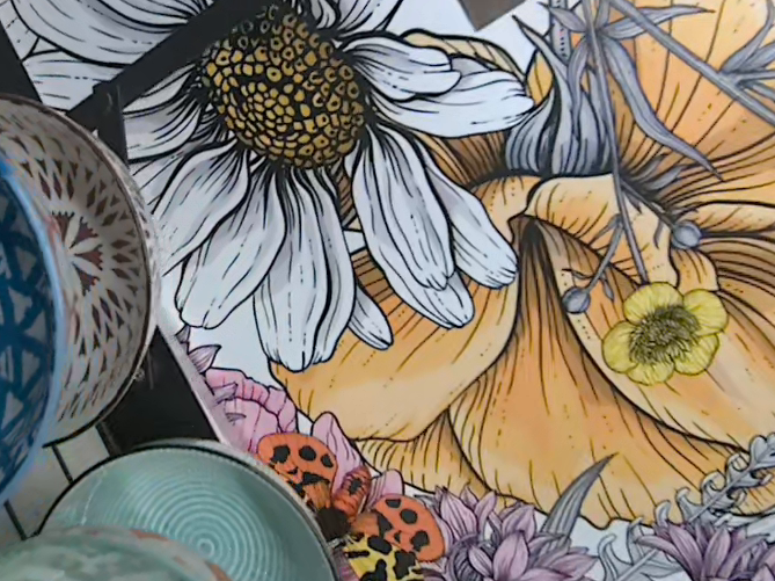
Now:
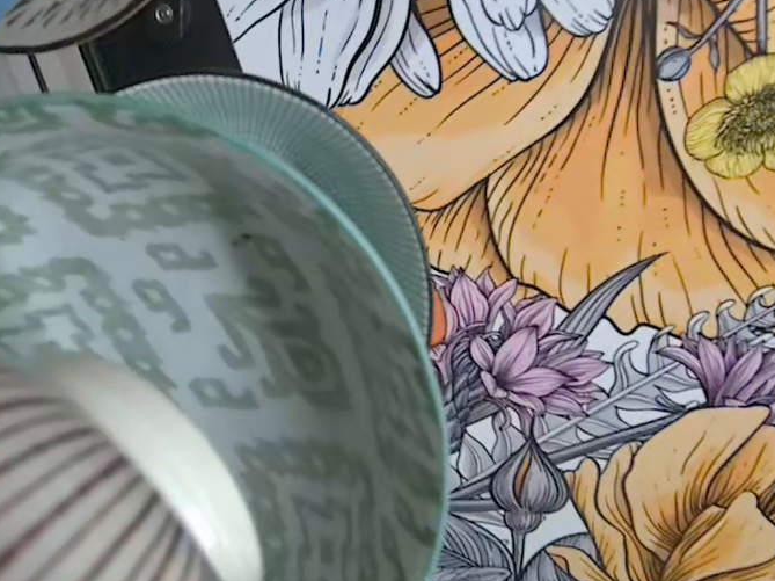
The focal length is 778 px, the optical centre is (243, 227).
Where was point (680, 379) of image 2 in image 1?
[663, 565]
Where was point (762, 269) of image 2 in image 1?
[704, 457]
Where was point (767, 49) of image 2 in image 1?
[649, 279]
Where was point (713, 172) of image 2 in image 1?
[635, 381]
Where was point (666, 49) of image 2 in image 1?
[567, 289]
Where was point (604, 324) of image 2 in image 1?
[581, 522]
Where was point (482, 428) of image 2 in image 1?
out of view
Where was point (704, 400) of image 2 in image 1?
out of view
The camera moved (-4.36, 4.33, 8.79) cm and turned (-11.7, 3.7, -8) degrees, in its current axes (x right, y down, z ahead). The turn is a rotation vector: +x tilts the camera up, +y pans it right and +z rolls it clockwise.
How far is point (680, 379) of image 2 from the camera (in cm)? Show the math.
Match in image 1: (663, 565)
Lens distortion: small, but non-square pixels can throw off triangulation
Depth by eye: about 44.5 cm
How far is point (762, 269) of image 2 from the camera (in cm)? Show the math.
Match in image 1: (704, 457)
Lens distortion: small, but non-square pixels can throw off triangulation
Depth by eye: about 40.6 cm
